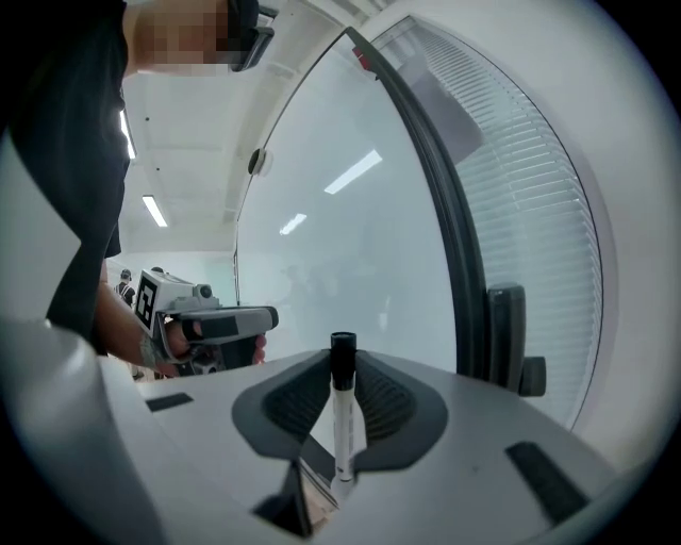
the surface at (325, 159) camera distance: 20.8 centimeters
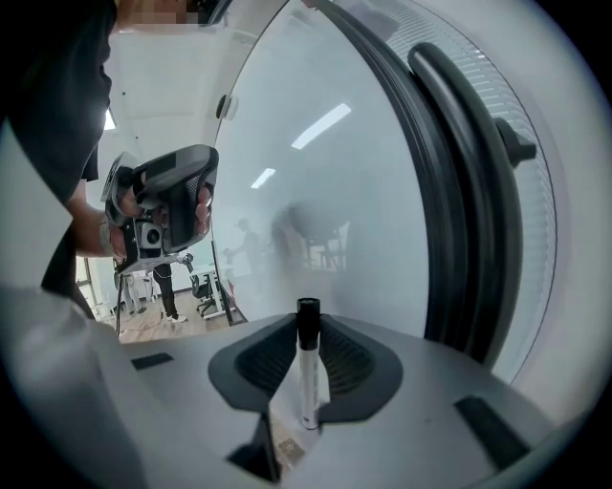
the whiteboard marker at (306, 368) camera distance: 10.5 centimeters
